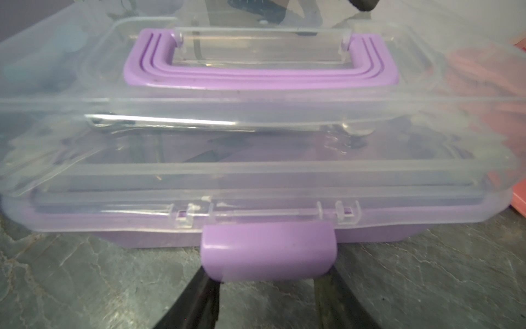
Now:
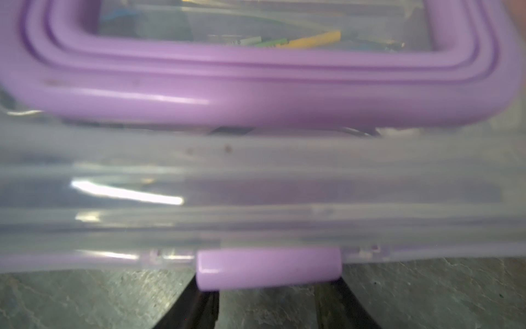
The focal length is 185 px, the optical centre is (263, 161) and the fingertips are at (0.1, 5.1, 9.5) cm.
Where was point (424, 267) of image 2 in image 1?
[432, 284]
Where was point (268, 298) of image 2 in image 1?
[275, 312]
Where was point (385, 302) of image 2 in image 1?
[397, 320]
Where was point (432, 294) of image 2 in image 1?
[446, 312]
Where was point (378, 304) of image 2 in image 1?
[389, 322]
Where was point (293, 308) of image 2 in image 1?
[301, 324]
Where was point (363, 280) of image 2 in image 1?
[371, 295]
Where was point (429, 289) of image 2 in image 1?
[441, 306]
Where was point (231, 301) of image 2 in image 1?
[238, 314]
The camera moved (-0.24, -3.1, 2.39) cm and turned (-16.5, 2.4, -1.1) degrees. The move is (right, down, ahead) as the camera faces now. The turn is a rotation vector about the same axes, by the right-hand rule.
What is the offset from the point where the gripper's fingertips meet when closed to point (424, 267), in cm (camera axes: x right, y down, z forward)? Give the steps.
Same point in image 1: (432, 284)
Lens distortion: small
Corrected for the turn = (432, 284) rotated by (16.5, -2.4, 1.1) degrees = (397, 218)
Disparity in y = 218 - 267 = -49 px
Pixels from centre = 218 - 161 = 57 px
Depth = (focal length * move down - pixels from centre * move ahead) / disparity = (185 * (-3.1) - 57 * 2.39) / (-49) = (-573.5 - 136.23) / (-49) = -709.73 / (-49) = 14.5 cm
Right of the camera ~ 12.7 cm
Down from the camera ~ 7.9 cm
Offset = (right, down, depth) - fingertips = (12.7, 7.9, 14.5) - (0.1, 5.1, 9.5) = (12.6, 2.8, 5.0) cm
Between the fingers? no
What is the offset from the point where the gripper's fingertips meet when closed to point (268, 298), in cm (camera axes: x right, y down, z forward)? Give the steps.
Same point in image 1: (275, 312)
Lens distortion: small
Corrected for the turn = (275, 312) rotated by (16.5, -2.4, 1.1) degrees = (264, 238)
Disparity in y = 238 - 298 = -60 px
Pixels from centre = 238 - 161 = 77 px
Depth = (focal length * move down - pixels from centre * move ahead) / disparity = (185 * (-3.1) - 77 * 2.39) / (-60) = (-573.5 - 184.03) / (-60) = -757.53 / (-60) = 12.6 cm
Right of the camera ~ 0.4 cm
Down from the camera ~ 8.8 cm
Offset = (right, down, depth) - fingertips = (0.4, 8.8, 12.6) - (0.1, 5.1, 9.5) = (0.3, 3.7, 3.1) cm
Between the fingers? no
